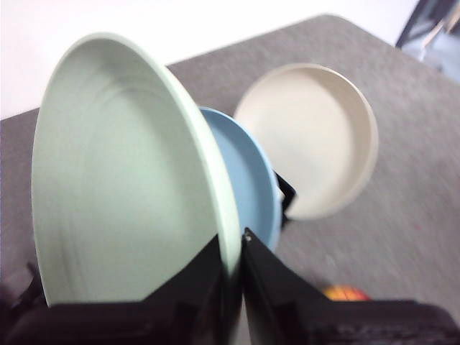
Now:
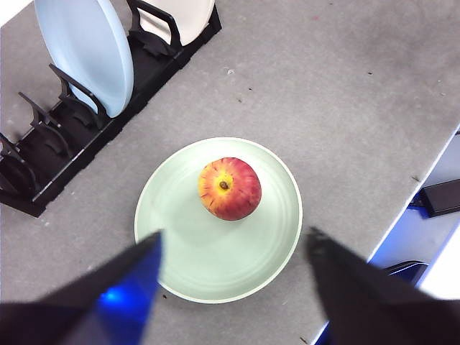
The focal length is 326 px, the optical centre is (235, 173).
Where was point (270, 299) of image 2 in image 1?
out of view
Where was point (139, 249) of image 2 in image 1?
on the gripper
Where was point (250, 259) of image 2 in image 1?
out of view
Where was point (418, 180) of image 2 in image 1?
out of view
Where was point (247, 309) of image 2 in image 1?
out of view
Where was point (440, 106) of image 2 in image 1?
out of view
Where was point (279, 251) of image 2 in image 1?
out of view
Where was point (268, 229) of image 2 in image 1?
out of view
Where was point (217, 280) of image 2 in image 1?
out of view
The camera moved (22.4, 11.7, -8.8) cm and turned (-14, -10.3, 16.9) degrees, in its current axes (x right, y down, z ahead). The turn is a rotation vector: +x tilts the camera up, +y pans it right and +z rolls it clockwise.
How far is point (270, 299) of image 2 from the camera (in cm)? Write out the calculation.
Same point in image 1: out of view, so can't triangulate
Depth by eye ≈ 36.1 cm
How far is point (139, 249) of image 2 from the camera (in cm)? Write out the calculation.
Same point in image 1: it moves with the camera, so can't triangulate
Depth by eye ≈ 11.0 cm
